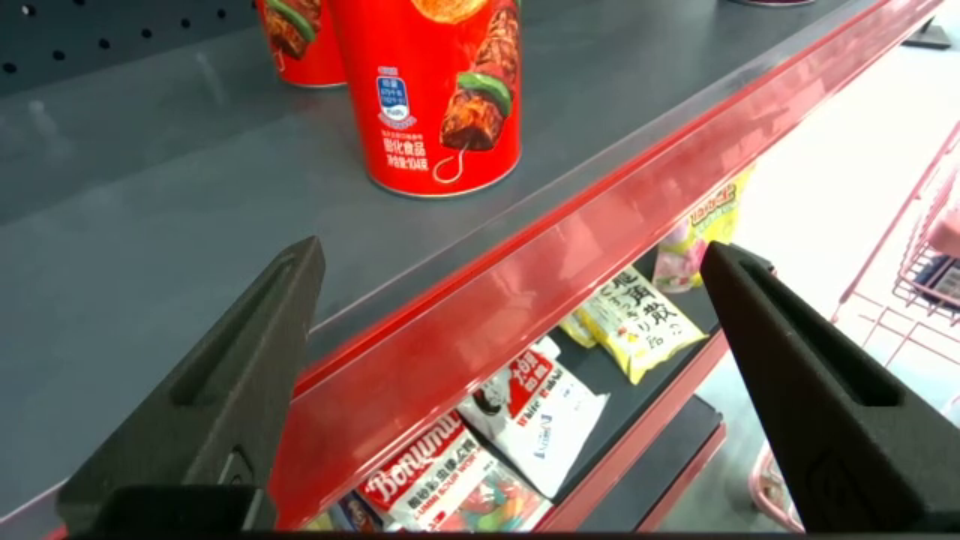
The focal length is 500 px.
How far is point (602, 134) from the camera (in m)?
0.224
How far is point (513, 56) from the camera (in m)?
0.175
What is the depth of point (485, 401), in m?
0.550
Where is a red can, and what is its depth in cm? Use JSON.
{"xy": [435, 83], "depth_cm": 16.3}
